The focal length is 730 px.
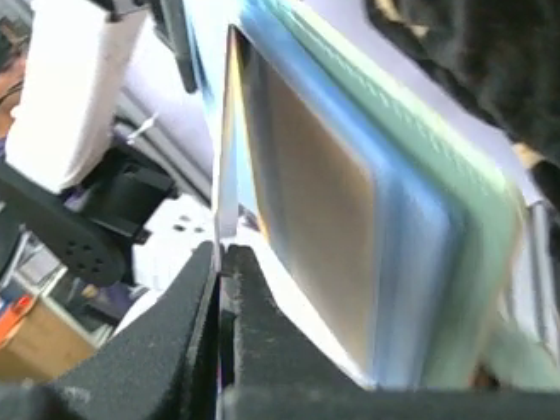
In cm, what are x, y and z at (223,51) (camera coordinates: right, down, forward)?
(-1.4, -3.9, 17.7)

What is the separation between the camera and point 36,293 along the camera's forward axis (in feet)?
13.51

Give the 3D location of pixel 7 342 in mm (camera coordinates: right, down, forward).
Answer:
(-1504, 728, 4037)

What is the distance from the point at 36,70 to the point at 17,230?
0.806ft

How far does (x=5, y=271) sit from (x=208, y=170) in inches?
11.02

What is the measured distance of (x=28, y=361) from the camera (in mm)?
4063

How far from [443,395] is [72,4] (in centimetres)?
38.9

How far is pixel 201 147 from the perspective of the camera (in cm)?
83.7

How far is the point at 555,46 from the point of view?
0.48 m

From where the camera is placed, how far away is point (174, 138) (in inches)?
33.14

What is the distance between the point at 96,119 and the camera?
18.46 inches

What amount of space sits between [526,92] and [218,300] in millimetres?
494

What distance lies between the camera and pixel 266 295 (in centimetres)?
11.3

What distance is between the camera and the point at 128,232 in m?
0.52

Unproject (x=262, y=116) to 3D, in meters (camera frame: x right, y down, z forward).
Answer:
(-0.004, -0.022, 0.174)

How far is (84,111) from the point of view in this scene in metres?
0.45
